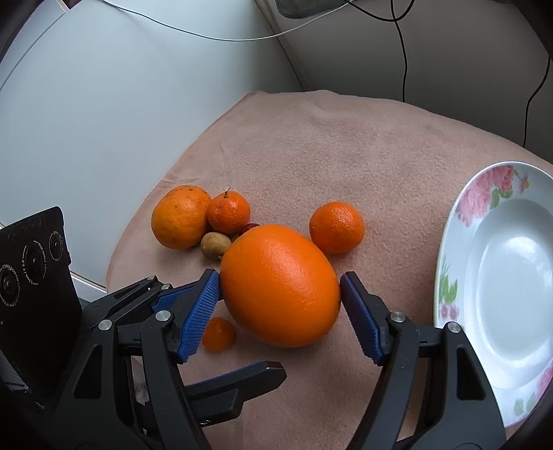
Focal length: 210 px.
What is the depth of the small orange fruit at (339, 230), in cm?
13.6
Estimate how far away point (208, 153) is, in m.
0.307
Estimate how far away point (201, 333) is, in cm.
8.1
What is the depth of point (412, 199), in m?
0.139
